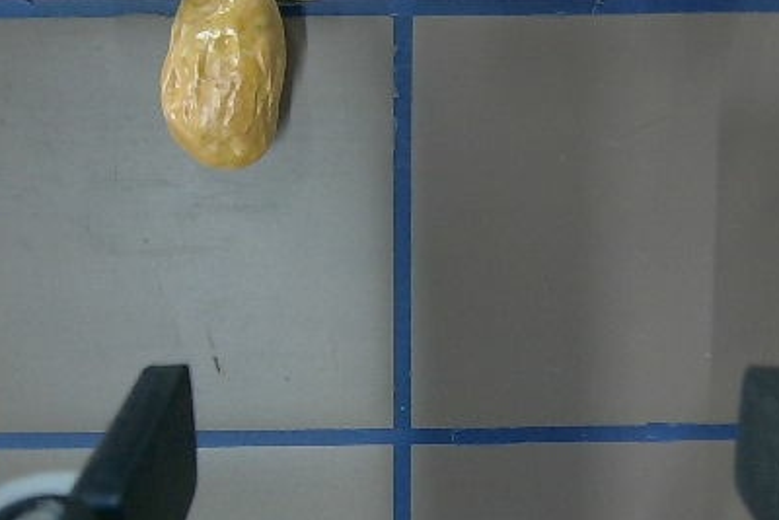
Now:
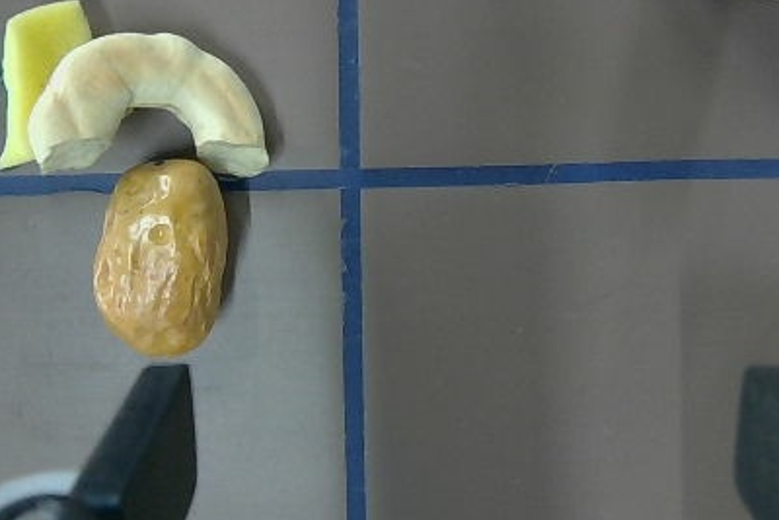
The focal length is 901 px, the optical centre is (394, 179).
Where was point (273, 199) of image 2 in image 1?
[329, 24]
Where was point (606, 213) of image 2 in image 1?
[651, 43]
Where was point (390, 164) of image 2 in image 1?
out of view
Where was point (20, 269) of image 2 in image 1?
[87, 88]
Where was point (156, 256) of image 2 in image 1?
[221, 65]
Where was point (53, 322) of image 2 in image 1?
[118, 139]
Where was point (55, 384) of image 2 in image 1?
[120, 198]
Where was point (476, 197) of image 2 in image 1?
[524, 26]
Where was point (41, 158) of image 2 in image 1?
out of view
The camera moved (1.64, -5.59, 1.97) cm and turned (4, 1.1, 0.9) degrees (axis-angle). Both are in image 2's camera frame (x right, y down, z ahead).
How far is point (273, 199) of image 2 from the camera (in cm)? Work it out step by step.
Same point in image 1: (329, 24)
Lens distortion: small
With the camera's turn undone = (329, 24) rotated by (-4, -1.1, -0.9) degrees = (310, 89)
Shift in y = 89 - 199 = -110 px
Pixels from centre = 89 - 179 = -90 px
Depth = (focal length * move down - pixels from centre * move ahead) / shift = (901 * (-5.59) - (-90) * 1.97) / (-110) = (-5036.59 - (-177.3)) / (-110) = -4859.29 / (-110) = 44.2 cm
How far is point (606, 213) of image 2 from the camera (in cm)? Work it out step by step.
Same point in image 1: (651, 43)
Lens distortion: small
With the camera's turn undone = (651, 43) rotated by (-4, -1.1, -0.9) degrees = (629, 103)
Shift in y = 103 - 213 = -110 px
Pixels from centre = 103 - 179 = -76 px
Depth = (focal length * move down - pixels from centre * move ahead) / shift = (901 * (-5.59) - (-76) * 1.97) / (-110) = (-5036.59 - (-149.72)) / (-110) = -4886.87 / (-110) = 44.4 cm
